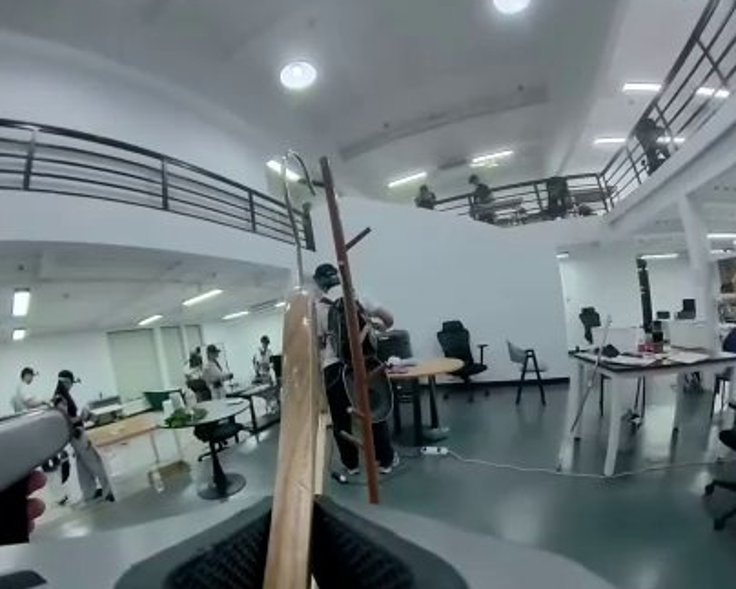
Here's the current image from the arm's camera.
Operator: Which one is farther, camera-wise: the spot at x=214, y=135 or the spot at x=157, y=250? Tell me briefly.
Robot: The spot at x=214, y=135 is further.
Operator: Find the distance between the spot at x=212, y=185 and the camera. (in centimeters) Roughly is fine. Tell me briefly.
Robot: 363 centimeters.
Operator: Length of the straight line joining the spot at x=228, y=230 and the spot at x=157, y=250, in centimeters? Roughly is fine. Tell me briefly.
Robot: Close to 115 centimeters.
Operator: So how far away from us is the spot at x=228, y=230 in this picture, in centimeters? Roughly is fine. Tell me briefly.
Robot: The depth is 363 centimeters.
